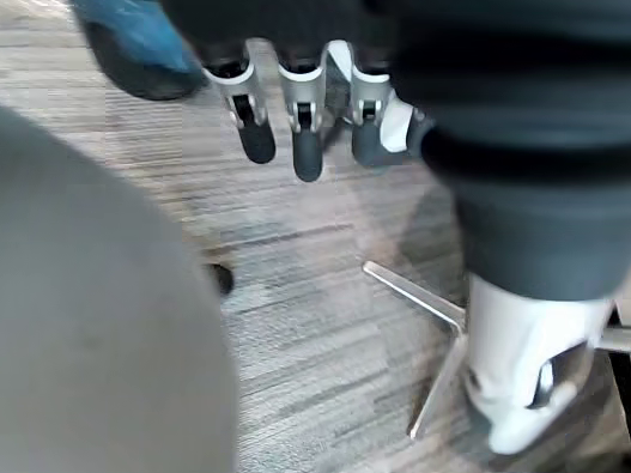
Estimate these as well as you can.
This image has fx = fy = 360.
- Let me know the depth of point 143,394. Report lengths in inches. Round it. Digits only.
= 5
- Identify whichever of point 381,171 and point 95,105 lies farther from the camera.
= point 381,171
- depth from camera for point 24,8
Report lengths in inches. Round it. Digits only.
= 22
